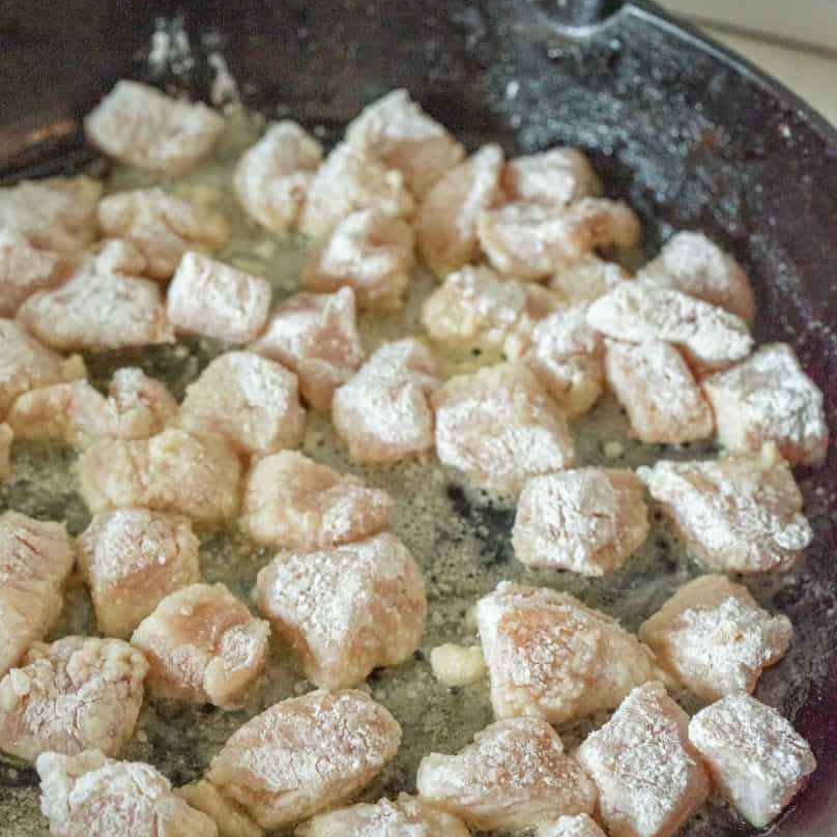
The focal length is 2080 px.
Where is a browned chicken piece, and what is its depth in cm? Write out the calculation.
Pixel: (306, 754)
Edges: (220, 790), (394, 719)
Apparent size = sqrt((394 - 220)**2 + (790 - 719)**2) = 188 px
Real size ~ 4.1 cm
Depth = focal length * real size / apparent size = 2080 * 4.1 / 188 = 45.4 cm
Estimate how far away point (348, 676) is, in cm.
47.3
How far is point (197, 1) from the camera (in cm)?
58.8
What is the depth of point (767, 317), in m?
0.547
